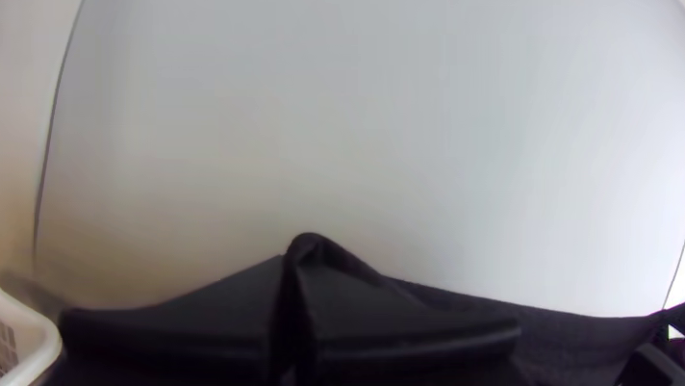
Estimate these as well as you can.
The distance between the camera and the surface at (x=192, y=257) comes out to 54.6 centimetres.
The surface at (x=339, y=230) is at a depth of 55.7 centimetres.
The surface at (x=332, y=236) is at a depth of 55.7 centimetres.
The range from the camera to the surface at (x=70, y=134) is 50.1 centimetres.
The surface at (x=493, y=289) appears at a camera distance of 59.7 centimetres.
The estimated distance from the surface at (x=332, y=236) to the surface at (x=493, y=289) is 34.5 centimetres.
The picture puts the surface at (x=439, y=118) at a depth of 54.6 centimetres.
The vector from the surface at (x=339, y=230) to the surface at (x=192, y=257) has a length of 26.7 centimetres.
